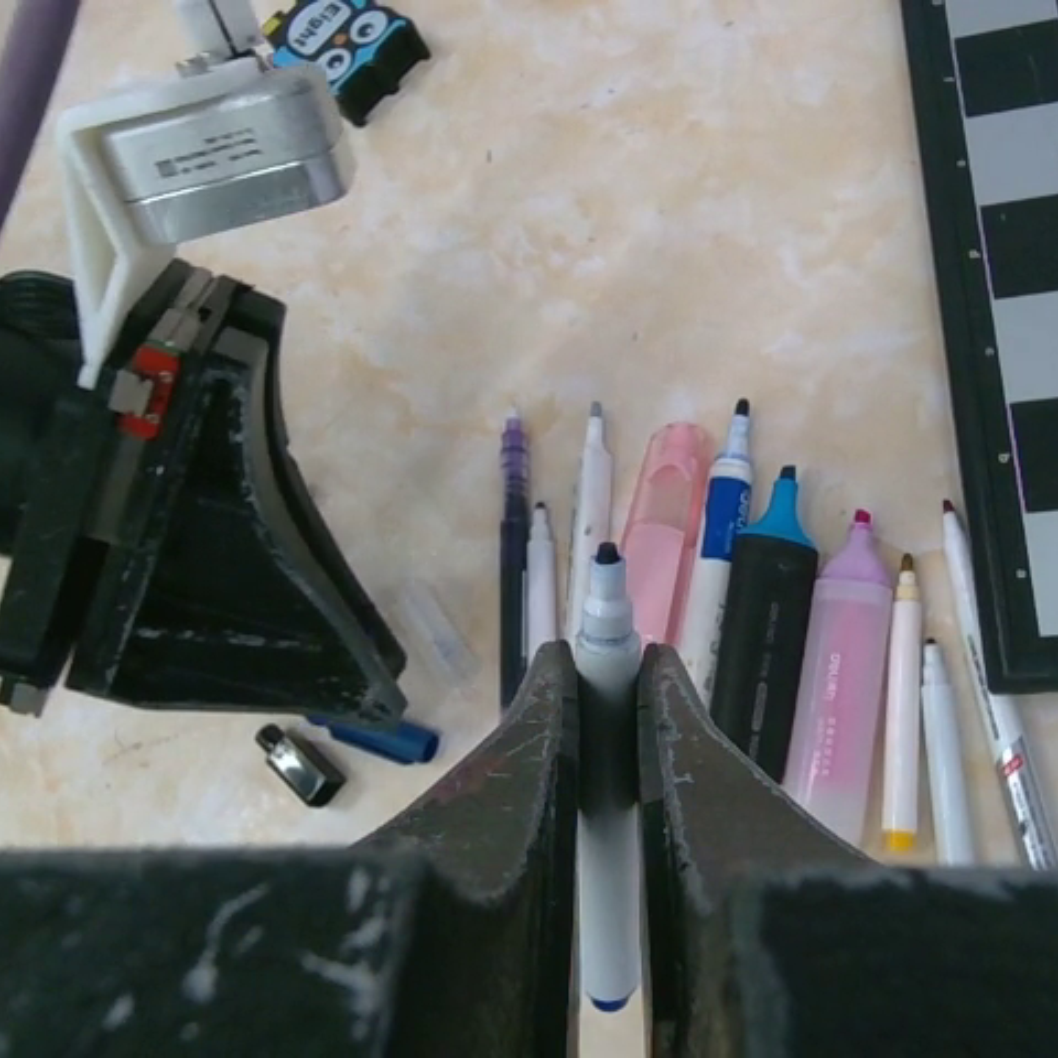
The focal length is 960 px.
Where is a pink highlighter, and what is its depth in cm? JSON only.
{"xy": [847, 633], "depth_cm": 28.5}
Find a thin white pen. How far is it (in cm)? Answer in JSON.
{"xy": [607, 651], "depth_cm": 12.5}
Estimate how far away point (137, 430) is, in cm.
20.7
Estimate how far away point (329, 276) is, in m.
0.394
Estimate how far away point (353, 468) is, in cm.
36.1
